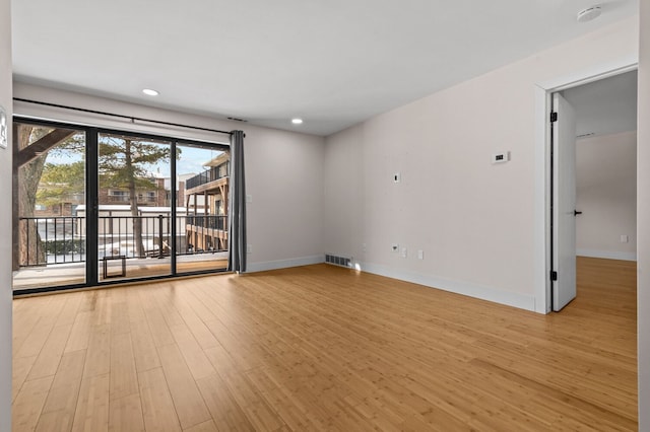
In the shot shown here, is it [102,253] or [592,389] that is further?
[102,253]

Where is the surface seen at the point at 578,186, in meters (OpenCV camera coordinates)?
(5.42, -0.64, 6.09)

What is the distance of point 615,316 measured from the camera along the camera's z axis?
263cm

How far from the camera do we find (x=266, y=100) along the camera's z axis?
12.7 feet

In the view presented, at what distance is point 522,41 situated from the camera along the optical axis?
8.39 feet

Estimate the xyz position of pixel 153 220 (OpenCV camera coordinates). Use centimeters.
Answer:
(-303, 8, 504)

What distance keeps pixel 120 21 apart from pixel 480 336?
3.81m

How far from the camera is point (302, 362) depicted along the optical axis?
1898 millimetres

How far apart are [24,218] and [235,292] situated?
2858mm

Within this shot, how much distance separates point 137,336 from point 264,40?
2727 millimetres

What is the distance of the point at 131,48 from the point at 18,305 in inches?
116

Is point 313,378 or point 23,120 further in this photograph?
point 23,120

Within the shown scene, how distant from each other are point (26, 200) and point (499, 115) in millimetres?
5708

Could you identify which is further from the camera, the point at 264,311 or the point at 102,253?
the point at 102,253

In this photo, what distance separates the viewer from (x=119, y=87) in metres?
3.41

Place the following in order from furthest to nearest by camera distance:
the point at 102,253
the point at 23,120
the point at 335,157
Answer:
the point at 335,157 → the point at 102,253 → the point at 23,120

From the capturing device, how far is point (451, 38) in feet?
8.17

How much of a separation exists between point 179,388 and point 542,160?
349 centimetres

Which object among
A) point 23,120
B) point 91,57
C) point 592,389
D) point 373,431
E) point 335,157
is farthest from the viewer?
point 335,157

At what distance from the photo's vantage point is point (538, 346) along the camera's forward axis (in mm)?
2096

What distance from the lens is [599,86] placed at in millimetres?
3256

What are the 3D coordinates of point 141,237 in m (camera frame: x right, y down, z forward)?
(-3.16, 0.38, 4.90)

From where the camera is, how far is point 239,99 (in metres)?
3.83
